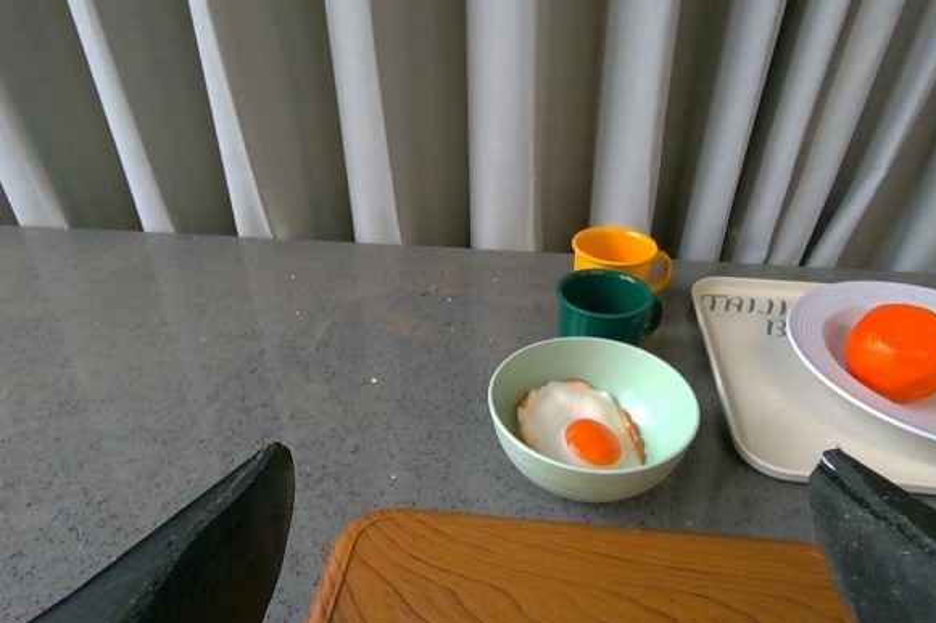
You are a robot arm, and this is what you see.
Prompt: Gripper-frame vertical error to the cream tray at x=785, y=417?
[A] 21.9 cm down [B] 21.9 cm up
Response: A

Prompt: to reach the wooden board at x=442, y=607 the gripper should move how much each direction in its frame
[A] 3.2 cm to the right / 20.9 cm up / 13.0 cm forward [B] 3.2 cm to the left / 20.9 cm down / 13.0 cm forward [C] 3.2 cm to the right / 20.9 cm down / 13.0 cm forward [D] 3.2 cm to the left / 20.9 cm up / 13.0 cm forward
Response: B

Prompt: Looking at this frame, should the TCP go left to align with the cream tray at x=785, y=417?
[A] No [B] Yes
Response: A

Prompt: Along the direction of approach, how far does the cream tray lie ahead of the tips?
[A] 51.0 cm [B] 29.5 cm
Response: B

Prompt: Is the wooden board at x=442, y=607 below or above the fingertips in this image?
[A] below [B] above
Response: A

